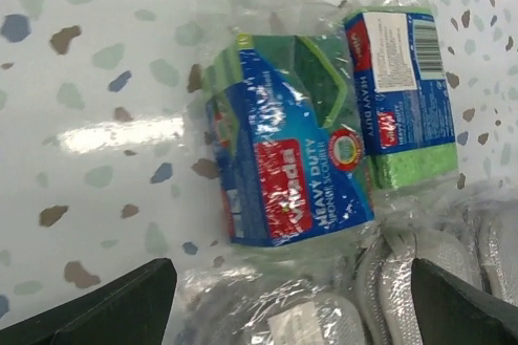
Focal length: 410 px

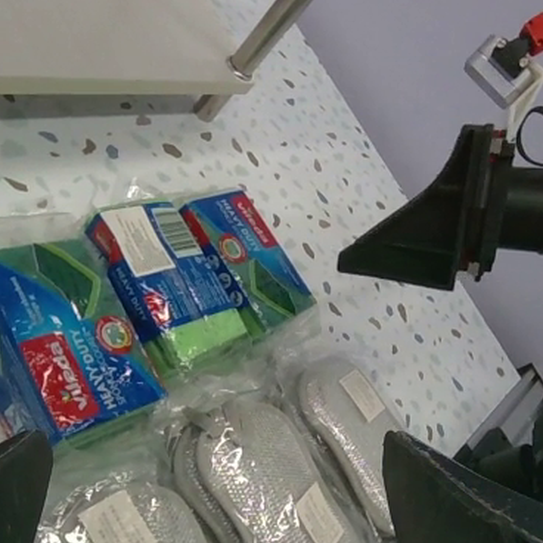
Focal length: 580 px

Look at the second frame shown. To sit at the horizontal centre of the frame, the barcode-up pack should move right.
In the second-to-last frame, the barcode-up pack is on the right.
